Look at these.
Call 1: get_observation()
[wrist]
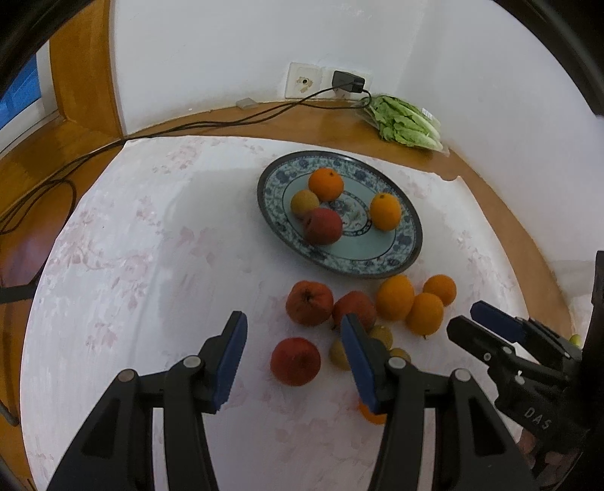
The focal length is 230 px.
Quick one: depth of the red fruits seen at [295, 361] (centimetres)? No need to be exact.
12 centimeters
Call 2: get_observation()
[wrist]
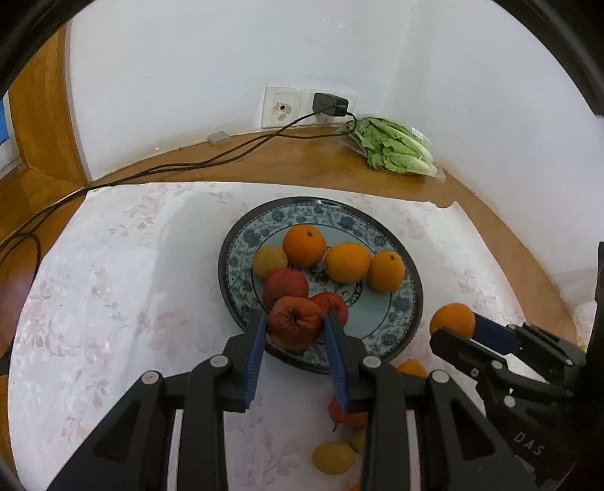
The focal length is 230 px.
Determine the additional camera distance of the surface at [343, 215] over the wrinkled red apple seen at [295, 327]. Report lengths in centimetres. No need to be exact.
12 centimeters
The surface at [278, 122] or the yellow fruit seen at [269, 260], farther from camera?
the surface at [278, 122]
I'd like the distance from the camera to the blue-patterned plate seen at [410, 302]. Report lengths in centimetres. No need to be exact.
18 centimeters
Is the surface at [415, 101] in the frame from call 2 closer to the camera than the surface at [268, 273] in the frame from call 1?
no
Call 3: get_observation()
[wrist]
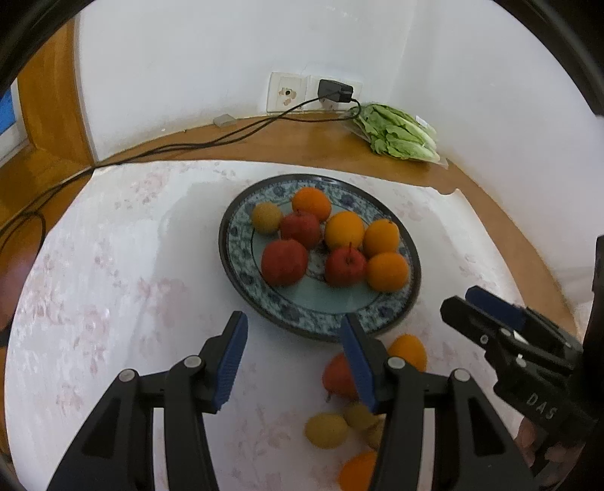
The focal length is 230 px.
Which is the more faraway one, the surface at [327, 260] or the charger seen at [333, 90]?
the charger seen at [333, 90]
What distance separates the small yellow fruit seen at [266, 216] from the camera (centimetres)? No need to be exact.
18 centimeters
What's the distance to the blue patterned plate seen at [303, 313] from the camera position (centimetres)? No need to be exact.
15 centimeters
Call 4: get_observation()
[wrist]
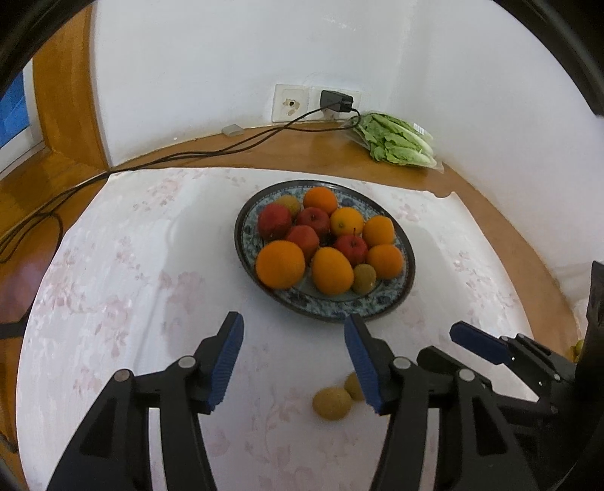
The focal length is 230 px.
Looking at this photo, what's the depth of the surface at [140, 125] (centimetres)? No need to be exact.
27 centimeters
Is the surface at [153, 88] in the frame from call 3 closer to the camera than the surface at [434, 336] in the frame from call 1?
no
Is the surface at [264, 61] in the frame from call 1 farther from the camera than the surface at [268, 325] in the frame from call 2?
yes
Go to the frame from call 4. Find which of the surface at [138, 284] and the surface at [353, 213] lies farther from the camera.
the surface at [353, 213]
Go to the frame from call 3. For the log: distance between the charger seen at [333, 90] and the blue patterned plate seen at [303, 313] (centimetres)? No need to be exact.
44 centimeters
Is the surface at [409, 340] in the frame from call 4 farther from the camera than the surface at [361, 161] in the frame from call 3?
no
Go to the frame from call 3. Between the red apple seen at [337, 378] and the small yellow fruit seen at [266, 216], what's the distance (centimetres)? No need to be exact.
12 centimeters
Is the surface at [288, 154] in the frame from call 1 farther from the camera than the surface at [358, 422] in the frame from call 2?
yes
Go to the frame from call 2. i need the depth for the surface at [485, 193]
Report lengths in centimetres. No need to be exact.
43 centimeters
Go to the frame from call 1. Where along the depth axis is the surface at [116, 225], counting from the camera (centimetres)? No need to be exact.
17 centimeters
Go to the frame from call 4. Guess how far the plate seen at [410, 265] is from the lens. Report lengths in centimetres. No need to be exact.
20 centimeters
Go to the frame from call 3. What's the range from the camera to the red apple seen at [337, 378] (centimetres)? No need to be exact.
11 centimeters
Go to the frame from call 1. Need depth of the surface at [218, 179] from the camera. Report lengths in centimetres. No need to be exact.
23 centimeters
